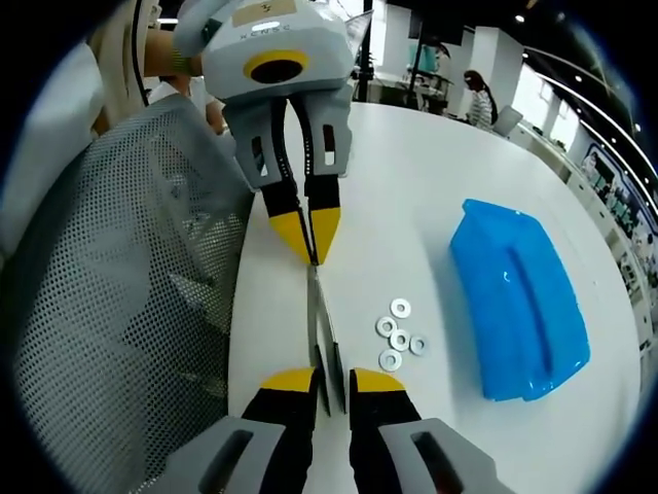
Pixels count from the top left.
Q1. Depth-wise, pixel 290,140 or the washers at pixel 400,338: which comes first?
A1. washers at pixel 400,338

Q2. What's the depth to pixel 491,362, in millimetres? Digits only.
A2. 113

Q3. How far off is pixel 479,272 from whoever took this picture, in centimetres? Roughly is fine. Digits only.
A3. 14

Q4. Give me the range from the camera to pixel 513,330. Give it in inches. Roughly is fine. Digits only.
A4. 4

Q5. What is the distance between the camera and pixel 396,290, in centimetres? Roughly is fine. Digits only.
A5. 17

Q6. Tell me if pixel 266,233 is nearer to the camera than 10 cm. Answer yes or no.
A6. No

